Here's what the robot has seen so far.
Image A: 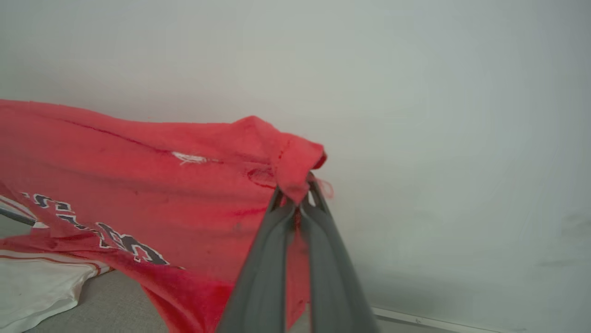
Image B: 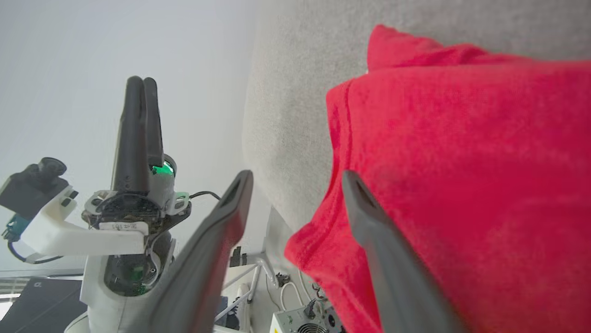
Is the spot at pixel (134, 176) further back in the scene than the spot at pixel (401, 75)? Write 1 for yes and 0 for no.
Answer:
1
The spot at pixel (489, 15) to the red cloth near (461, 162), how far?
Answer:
Looks like 73 mm.
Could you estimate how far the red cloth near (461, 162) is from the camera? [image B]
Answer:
That's 101 mm.
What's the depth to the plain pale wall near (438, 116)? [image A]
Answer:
Approximately 208 mm.
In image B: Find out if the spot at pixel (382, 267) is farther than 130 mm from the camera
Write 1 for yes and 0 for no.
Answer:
0
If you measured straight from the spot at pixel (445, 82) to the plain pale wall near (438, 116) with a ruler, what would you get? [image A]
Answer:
They're about 32 mm apart.
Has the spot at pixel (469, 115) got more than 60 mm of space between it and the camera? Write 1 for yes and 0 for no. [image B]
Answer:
1
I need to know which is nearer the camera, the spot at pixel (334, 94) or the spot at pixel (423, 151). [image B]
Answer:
The spot at pixel (423, 151) is closer.
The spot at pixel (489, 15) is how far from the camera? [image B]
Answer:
Its depth is about 103 mm.
